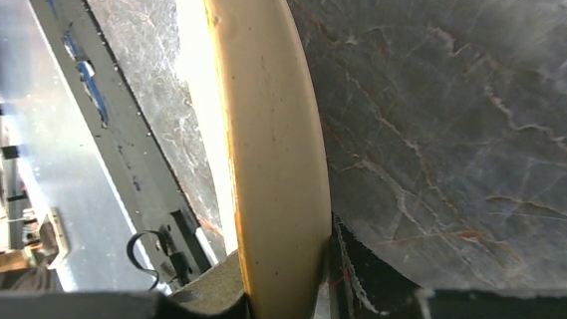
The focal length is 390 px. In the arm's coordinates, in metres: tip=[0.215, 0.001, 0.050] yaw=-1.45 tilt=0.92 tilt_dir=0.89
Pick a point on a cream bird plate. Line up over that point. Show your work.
Cream bird plate: at (243, 62)
Where the gripper would land: (370, 196)
Gap right in the image ≈ 0.028 m, after correcting for the viewing angle (in raw pixels, the point is left of the landing spot)
Gap up in the image ≈ 0.059 m
Image right, in the arm's axes = (cos(yaw), sin(yaw)) = (cos(-1.45), sin(-1.45)) = (0.121, -0.993)
Image up, in the arm's axes = (-sin(yaw), cos(yaw)) = (0.993, 0.121)
Move = gap right * image right + gap up * image up = 0.028 * (0.121, -0.993) + 0.059 * (0.993, 0.121) = (0.062, -0.021) m
Goal = tip + move = (0.215, 0.001) + (0.062, -0.021) = (0.277, -0.020) m
Distance to move = sqrt(0.062^2 + (-0.021)^2) = 0.065 m
Lined up before moving (within 0.02 m)? 0.065 >= 0.02, so no
